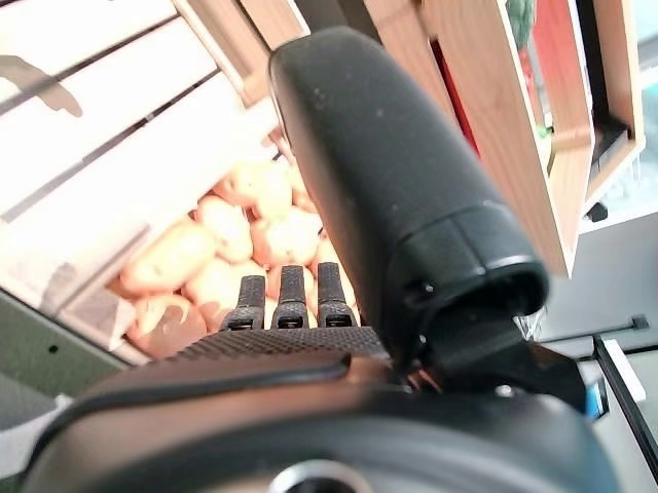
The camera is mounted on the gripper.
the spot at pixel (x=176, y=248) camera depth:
10 in.
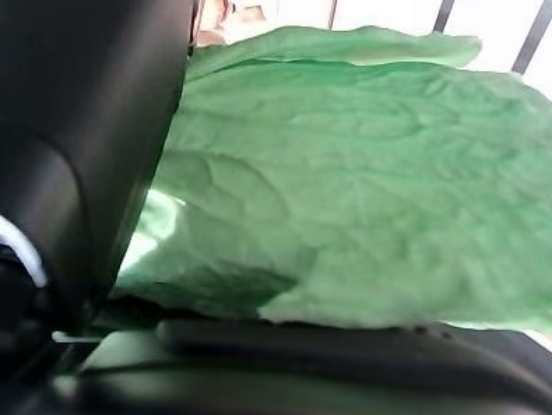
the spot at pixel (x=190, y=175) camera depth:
3 in.
